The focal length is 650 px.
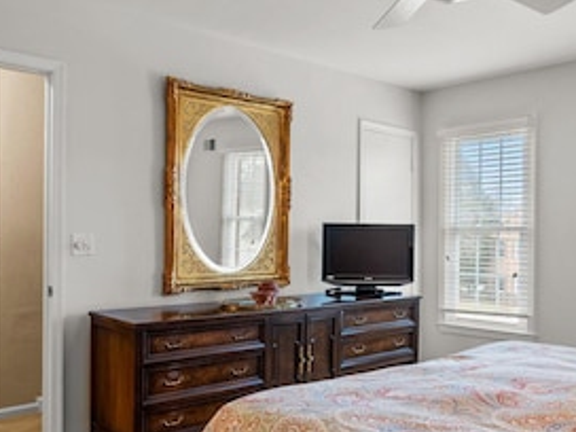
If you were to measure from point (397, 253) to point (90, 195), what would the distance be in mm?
2200

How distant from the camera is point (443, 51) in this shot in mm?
4431

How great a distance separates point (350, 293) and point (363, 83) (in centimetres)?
170

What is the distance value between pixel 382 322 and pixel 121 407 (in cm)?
187

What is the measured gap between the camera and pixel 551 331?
468 cm

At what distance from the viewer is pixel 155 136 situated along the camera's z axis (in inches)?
149

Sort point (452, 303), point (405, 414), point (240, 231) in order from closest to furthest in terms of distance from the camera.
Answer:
point (405, 414) → point (240, 231) → point (452, 303)

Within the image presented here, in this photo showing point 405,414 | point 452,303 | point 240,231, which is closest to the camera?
point 405,414

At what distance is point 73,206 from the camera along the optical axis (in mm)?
3459

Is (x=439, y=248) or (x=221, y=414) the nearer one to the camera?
(x=221, y=414)

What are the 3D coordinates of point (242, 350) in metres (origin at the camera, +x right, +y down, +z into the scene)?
(-0.24, 0.73, 3.48)

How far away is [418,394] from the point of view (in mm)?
2033

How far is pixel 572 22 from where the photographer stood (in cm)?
380

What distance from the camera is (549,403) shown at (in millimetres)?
1926

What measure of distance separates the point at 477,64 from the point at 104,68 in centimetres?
268

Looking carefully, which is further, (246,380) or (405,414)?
(246,380)

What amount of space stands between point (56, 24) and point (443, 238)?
11.3 feet

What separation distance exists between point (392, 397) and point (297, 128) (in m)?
2.88

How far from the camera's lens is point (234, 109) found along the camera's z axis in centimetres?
416

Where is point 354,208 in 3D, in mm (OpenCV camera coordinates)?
(517, -56, 5004)

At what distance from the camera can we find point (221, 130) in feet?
13.5

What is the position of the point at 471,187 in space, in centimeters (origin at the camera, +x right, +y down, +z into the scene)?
(149, -23, 527)

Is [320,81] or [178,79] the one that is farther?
[320,81]
